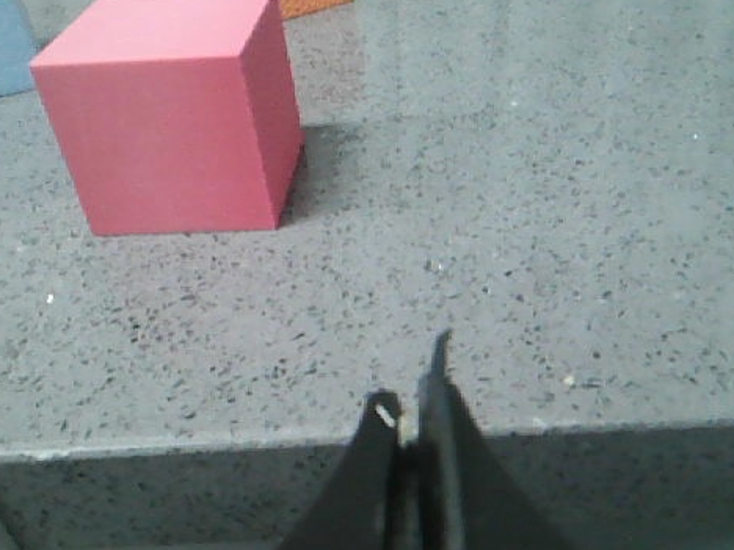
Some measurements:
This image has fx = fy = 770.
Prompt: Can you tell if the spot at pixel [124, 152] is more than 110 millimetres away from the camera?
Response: yes

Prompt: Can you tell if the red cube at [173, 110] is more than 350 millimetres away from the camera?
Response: no

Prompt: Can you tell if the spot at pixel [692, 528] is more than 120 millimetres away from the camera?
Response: yes

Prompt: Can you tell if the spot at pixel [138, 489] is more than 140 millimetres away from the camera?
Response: yes

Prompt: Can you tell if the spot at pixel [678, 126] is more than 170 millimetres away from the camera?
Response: yes

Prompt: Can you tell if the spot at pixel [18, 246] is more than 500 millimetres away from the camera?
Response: no

